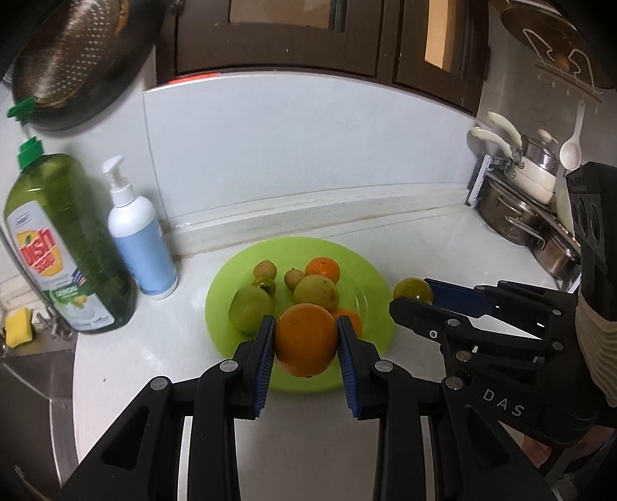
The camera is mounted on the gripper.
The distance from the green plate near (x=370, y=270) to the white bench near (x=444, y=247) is 7.9 inches.
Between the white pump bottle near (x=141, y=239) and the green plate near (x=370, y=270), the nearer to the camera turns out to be the white pump bottle.
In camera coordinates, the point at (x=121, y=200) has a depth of 7.1 inches.
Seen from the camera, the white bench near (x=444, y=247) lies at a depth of 15.7 inches.
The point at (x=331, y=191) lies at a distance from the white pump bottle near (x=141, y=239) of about 11.7 inches.
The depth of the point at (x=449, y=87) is 14.6 inches.
